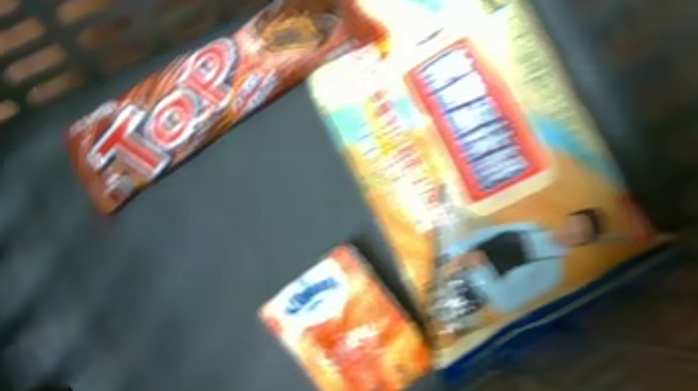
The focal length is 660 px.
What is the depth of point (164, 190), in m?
0.349
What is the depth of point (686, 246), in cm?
34.5
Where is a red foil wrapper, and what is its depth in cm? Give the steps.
Location: (134, 140)
Endpoints: (198, 52), (241, 117)
Apparent span = sqrt((241 - 198)^2 + (117 - 52)^2) = 78 px
Actual span: about 4.1 cm
Distance from the camera = focal length * actual span / apparent span = 660 * 4.1 / 78 = 34.7 cm
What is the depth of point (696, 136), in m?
0.340
